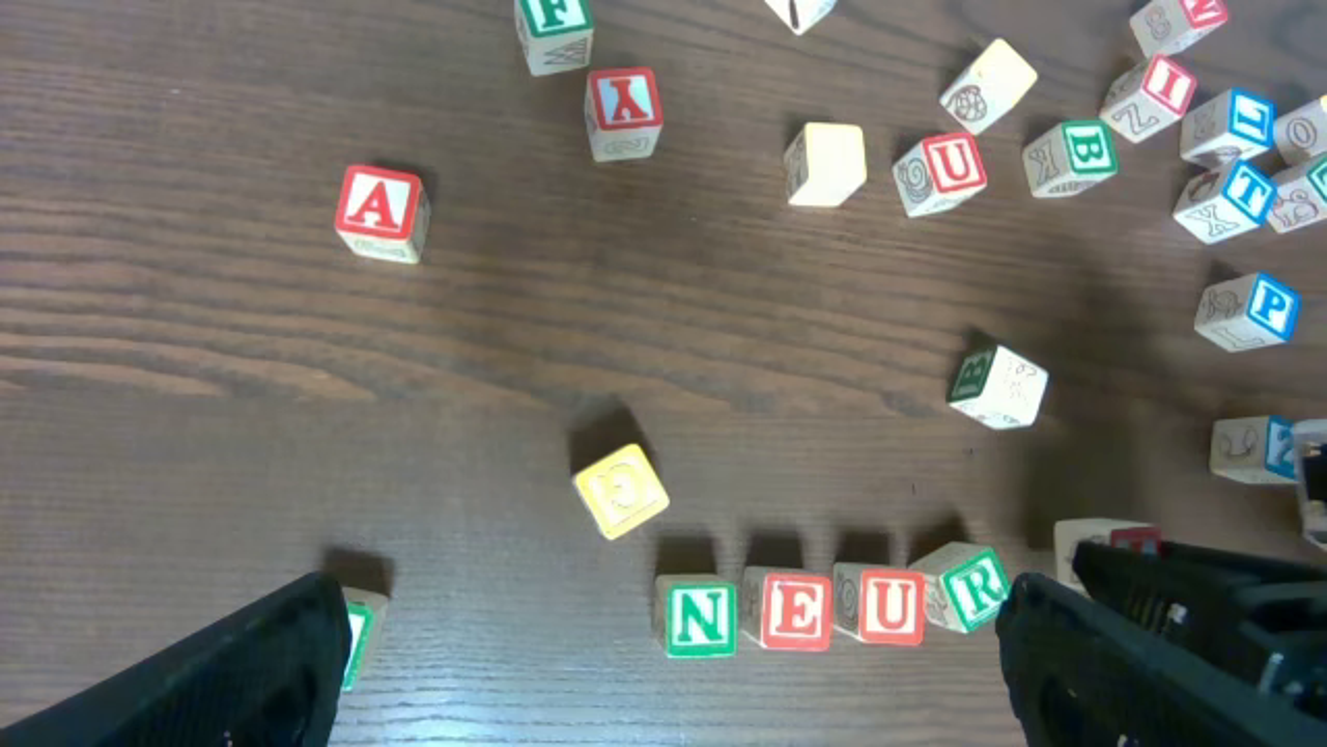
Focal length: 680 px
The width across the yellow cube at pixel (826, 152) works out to 4 centimetres.
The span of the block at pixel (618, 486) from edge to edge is 3 centimetres.
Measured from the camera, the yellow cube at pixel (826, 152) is 32 centimetres away.
